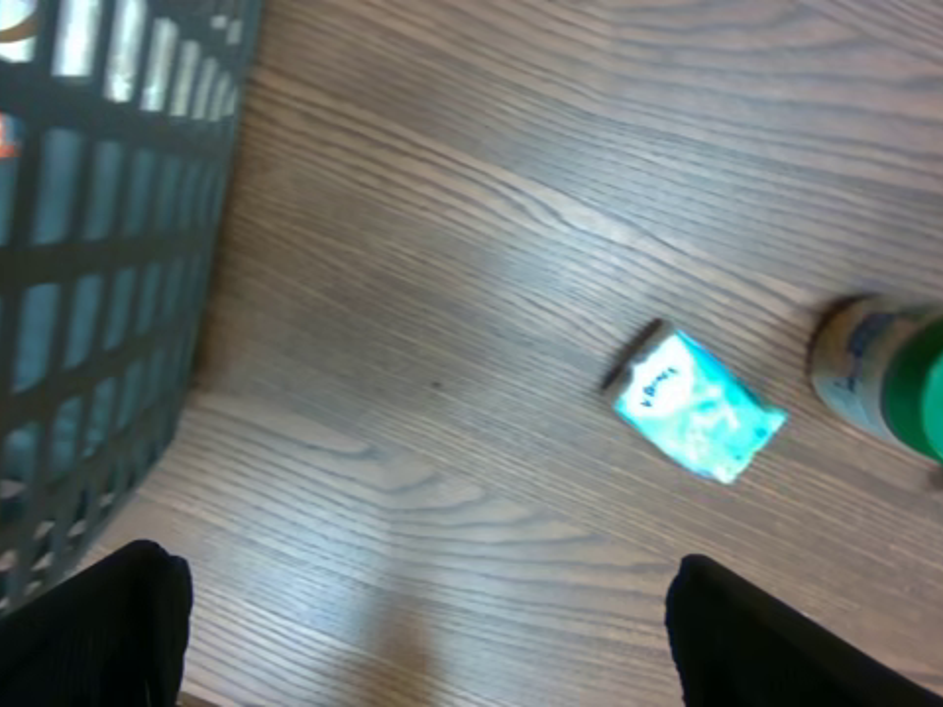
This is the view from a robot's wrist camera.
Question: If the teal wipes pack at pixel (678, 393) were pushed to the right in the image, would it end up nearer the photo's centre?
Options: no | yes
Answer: no

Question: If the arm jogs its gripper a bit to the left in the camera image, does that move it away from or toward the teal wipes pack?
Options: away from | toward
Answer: away from

